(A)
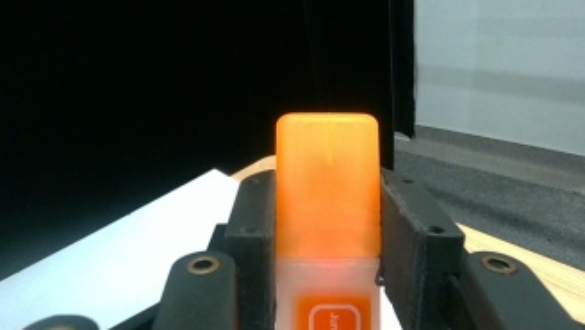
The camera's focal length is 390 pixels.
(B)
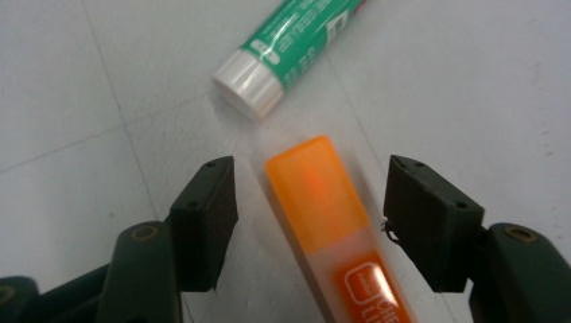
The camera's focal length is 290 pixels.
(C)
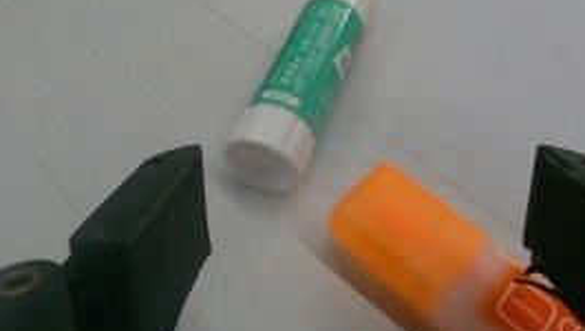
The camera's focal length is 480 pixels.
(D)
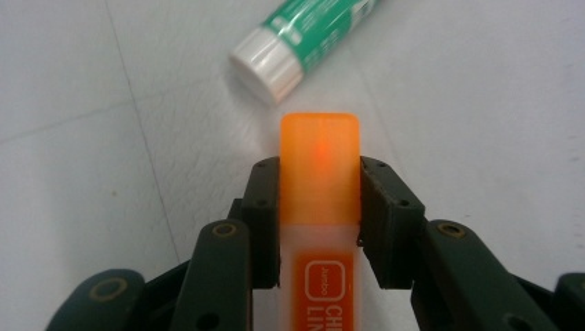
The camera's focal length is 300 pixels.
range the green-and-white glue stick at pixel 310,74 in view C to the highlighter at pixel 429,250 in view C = 6.6cm
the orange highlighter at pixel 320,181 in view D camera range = 8.8cm
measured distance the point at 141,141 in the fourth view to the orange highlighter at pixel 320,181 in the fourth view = 7.7cm
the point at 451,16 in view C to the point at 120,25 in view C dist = 14.4cm
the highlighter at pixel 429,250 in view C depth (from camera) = 12.1cm
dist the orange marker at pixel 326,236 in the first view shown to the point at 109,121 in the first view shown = 84.3cm
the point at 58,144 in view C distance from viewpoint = 17.1cm
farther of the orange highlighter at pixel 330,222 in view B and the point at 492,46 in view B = the point at 492,46 in view B
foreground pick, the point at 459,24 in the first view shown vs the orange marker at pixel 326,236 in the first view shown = the orange marker at pixel 326,236 in the first view shown
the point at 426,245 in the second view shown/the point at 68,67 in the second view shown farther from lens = the point at 68,67 in the second view shown
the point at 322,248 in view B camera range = 10.2cm
